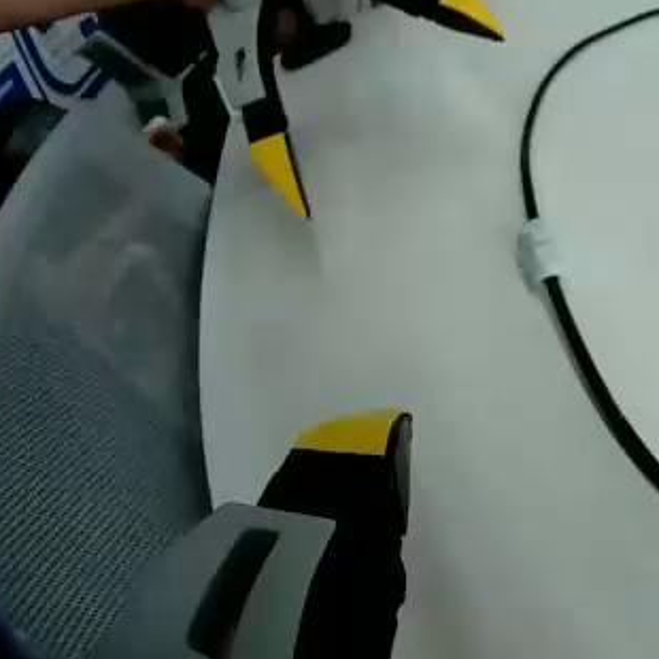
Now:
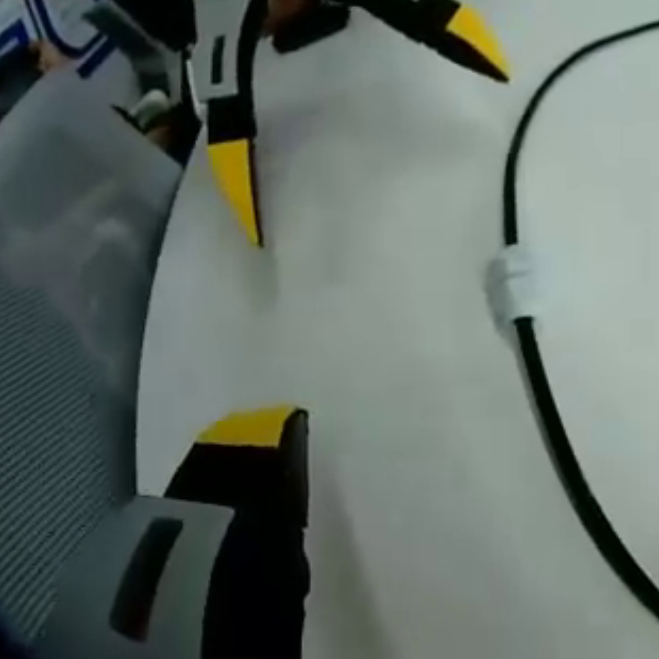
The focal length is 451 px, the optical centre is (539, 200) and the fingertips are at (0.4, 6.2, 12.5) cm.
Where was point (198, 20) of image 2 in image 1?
[216, 37]
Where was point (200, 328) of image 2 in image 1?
[254, 317]
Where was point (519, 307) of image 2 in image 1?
[547, 268]
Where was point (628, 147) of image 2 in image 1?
[627, 134]
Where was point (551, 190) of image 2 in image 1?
[563, 174]
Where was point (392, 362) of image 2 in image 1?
[439, 329]
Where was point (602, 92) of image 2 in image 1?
[599, 87]
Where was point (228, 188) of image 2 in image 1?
[274, 176]
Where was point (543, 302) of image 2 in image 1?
[564, 265]
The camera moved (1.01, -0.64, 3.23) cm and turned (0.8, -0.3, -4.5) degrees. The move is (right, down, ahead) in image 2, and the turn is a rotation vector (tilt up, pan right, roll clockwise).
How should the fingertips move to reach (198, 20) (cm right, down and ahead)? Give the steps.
Match in image 1: (216, 37)
Lens distortion: too large to triangulate
Depth ≈ 16.0 cm
Right of the camera ≈ -16.6 cm
Down from the camera ≈ -8.8 cm
Offset = (right, down, depth) - fingertips = (-16.6, -8.8, 16.0) - (0.4, 6.2, 12.5) = (-17.0, -15.0, 3.5) cm
If I closed now, would that point be between the fingertips? no
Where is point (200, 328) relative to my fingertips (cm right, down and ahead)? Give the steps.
Match in image 1: (254, 317)
Lens distortion: too large to triangulate
Depth ≈ 18.7 cm
Right of the camera ≈ -18.4 cm
Down from the camera ≈ 6.9 cm
Offset = (right, down, depth) - fingertips = (-18.4, 6.9, 18.7) - (0.4, 6.2, 12.5) = (-18.8, 0.7, 6.2) cm
If I closed now, would that point be between the fingertips? no
